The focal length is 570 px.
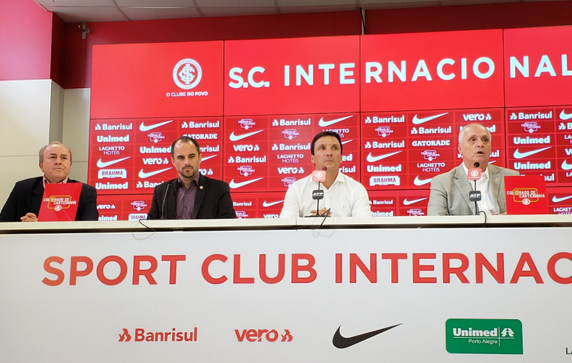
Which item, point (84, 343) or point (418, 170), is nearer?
point (84, 343)

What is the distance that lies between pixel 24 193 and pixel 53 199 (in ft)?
3.00

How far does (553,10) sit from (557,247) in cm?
343

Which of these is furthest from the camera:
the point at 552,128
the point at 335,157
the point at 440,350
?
the point at 552,128

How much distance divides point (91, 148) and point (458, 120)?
2851mm

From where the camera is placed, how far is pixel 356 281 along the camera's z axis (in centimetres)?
224

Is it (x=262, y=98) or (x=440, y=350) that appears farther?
(x=262, y=98)

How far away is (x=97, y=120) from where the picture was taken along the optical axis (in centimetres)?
455

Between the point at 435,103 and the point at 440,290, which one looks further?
the point at 435,103

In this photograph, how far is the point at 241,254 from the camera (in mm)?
2320

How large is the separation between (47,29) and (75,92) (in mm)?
601

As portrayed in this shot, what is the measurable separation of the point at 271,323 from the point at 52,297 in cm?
92

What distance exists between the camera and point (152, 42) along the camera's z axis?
526cm

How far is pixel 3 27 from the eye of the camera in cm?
521

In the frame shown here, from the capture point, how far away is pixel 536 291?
7.02ft

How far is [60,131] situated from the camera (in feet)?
17.1

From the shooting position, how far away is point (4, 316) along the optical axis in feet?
7.77

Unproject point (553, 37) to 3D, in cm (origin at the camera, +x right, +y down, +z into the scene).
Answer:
(198, -107, 423)

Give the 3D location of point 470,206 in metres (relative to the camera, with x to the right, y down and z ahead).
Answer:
(0.99, 0.13, 3.06)

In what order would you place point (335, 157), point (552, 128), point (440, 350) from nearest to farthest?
point (440, 350)
point (335, 157)
point (552, 128)

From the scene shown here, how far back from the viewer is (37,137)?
5016mm

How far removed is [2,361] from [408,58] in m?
3.38

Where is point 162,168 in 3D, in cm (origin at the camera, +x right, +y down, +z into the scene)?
(-96, -10, 445)
